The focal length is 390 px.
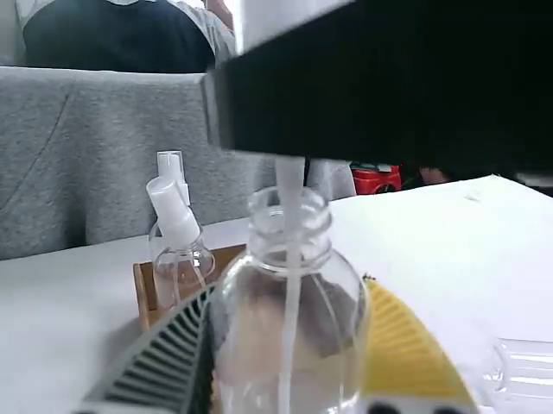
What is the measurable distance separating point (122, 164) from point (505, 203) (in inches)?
20.64

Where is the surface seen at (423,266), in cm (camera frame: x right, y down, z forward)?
(15.7, 5.9, 41.8)

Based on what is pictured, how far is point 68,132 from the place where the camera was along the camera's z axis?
434 mm

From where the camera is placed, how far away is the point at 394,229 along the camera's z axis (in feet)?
1.650

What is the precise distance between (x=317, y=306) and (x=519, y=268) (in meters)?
0.405

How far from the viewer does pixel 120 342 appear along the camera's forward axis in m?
0.342

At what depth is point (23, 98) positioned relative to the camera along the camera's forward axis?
396 mm

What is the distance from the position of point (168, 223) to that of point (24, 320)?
0.215 m

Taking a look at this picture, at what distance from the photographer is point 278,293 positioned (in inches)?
3.73

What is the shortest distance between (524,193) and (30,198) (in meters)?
0.672

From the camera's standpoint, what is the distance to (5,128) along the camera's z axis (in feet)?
1.333

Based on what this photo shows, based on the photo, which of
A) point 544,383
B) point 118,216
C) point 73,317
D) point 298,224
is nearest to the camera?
point 298,224

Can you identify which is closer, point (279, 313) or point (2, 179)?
point (279, 313)

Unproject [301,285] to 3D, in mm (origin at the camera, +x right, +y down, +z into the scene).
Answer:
(6, 18, 94)

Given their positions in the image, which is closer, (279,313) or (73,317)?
(279,313)

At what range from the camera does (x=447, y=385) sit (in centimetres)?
7.8

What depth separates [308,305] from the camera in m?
0.093

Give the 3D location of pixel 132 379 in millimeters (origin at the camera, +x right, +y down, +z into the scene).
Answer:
(-29, 34, 79)

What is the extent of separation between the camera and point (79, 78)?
0.407 m

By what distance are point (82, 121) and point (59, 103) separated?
30mm

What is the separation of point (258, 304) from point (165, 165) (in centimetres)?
24.2

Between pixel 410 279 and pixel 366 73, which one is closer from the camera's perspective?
pixel 366 73

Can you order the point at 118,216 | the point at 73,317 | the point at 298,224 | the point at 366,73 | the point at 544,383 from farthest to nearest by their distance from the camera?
1. the point at 118,216
2. the point at 73,317
3. the point at 544,383
4. the point at 298,224
5. the point at 366,73
